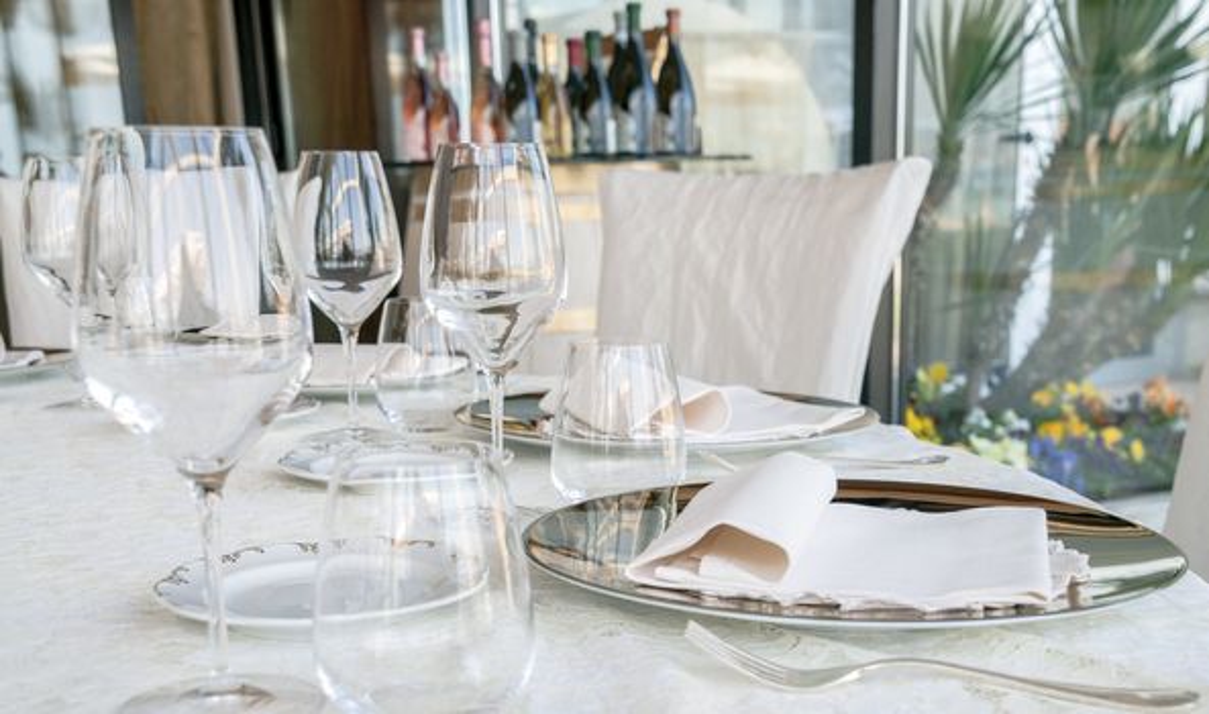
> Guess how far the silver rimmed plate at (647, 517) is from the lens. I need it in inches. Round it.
42
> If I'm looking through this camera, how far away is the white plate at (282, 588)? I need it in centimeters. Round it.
97
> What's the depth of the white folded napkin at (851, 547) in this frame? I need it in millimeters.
990
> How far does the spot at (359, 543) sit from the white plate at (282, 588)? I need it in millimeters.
209
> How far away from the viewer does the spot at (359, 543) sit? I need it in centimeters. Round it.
78
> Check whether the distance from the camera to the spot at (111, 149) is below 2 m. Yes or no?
Yes
